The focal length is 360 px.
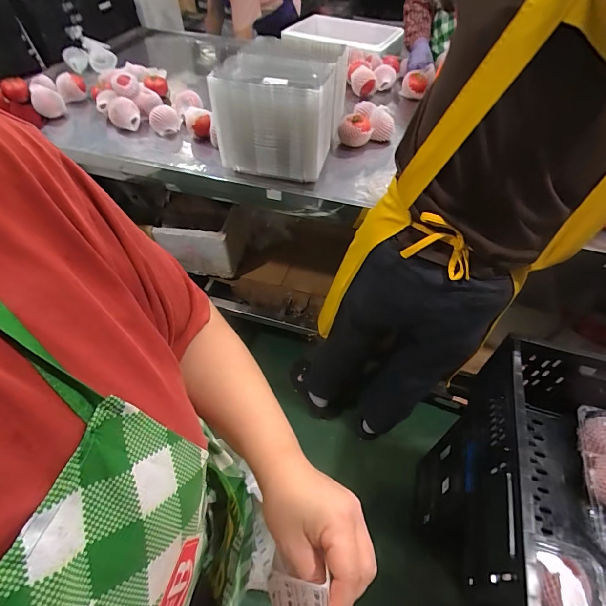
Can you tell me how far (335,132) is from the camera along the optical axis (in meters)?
1.221

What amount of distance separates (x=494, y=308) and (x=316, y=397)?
2.713 ft

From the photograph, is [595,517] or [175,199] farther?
[175,199]

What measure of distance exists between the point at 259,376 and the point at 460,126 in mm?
473

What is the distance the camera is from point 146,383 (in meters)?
0.242

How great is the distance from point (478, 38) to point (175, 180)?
2.882 ft

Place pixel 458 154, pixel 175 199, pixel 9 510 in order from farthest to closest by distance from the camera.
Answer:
pixel 175 199 → pixel 458 154 → pixel 9 510

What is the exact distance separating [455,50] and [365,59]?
1.449 metres

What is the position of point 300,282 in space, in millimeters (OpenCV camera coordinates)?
(-11, -92, 1588)

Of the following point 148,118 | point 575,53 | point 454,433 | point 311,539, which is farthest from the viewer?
point 148,118

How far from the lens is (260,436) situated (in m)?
0.337

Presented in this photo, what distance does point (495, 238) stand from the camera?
636 mm

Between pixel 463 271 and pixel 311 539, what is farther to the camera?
pixel 463 271

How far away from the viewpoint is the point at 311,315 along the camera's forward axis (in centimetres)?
147.4

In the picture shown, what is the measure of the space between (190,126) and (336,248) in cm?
76.6

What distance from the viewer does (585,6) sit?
436 millimetres

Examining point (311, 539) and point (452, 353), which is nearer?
point (311, 539)

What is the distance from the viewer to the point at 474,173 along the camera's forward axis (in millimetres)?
584

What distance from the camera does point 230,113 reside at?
94.9 centimetres

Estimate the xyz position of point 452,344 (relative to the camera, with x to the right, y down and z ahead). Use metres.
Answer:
(0.339, 0.093, 0.819)

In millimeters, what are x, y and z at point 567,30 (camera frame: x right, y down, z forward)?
(317, -327, 431)

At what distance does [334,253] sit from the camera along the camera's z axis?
1676 millimetres

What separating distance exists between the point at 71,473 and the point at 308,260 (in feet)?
5.130
